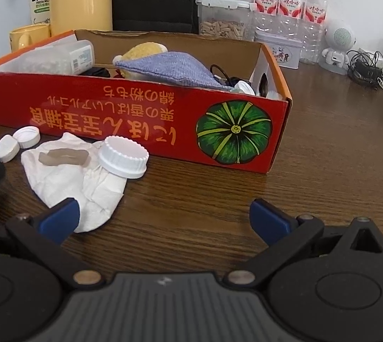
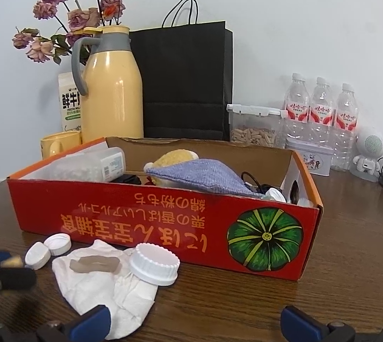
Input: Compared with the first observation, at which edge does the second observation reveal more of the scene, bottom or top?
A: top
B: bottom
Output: A
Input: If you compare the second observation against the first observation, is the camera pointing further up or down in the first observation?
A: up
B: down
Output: B
